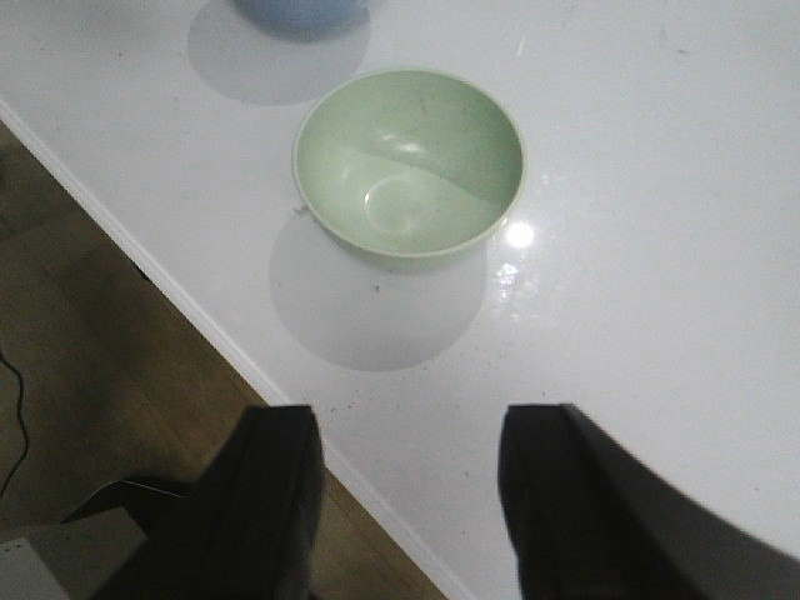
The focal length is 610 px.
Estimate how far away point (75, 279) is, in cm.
122.5
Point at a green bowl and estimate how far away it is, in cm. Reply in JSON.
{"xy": [409, 155], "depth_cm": 42.2}
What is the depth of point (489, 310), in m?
0.38
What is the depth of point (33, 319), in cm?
118.9
